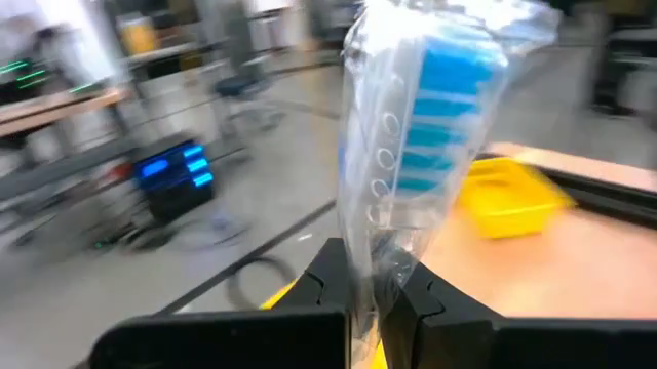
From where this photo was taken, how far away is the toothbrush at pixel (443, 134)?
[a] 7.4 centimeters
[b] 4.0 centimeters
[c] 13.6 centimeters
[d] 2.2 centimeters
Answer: a
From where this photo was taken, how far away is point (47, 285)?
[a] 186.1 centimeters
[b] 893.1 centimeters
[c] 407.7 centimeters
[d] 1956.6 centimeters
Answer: a
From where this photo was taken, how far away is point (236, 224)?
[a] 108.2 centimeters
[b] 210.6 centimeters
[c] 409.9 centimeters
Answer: b
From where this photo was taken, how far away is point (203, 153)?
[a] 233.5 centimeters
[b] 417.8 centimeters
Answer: a
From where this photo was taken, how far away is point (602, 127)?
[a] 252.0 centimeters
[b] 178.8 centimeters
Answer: a
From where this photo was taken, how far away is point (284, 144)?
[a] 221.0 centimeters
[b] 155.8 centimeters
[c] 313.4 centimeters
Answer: c
